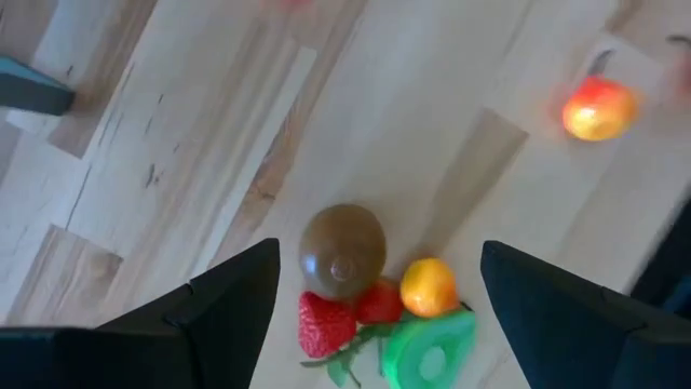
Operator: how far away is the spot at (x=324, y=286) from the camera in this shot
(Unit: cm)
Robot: 17.6
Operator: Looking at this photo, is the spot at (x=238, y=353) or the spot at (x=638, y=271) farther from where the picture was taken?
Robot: spot at (x=638, y=271)
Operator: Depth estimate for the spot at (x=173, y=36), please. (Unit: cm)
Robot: 18.6
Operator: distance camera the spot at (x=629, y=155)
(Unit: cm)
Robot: 20.7
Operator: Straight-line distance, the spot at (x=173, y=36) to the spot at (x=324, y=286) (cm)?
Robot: 15.6
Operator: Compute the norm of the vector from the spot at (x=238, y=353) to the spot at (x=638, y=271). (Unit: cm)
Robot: 24.8
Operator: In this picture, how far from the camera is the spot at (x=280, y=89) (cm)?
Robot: 19.3
